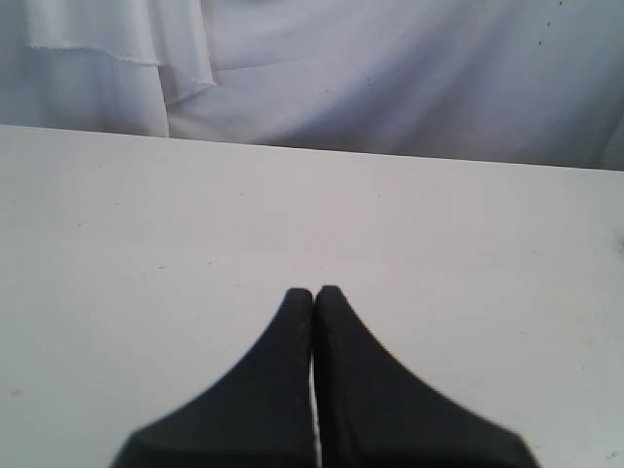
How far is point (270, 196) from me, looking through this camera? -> 0.550 m
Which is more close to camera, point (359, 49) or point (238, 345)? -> Point (238, 345)
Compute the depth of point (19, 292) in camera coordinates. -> 0.395 m
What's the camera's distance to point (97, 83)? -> 0.800 m
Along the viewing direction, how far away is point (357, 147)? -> 0.882 m
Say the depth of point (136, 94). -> 0.794 m
